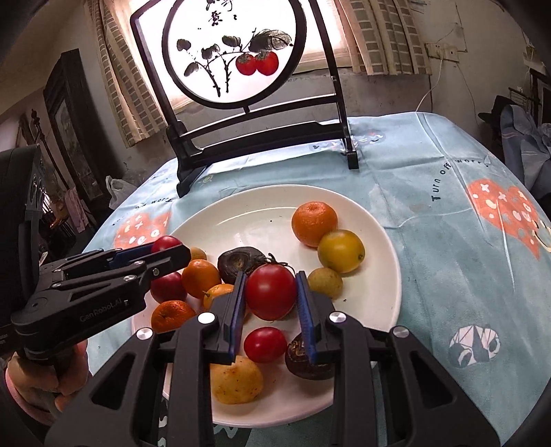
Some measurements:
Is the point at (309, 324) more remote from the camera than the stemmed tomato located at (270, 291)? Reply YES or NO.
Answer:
NO
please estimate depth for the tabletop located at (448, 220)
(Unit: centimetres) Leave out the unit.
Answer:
16.8
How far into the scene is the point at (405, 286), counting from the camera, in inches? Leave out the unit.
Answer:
5.8
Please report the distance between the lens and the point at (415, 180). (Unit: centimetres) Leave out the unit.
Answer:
23.2
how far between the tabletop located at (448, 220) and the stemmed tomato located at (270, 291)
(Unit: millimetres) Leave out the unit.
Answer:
201
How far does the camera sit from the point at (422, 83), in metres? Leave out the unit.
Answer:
0.607
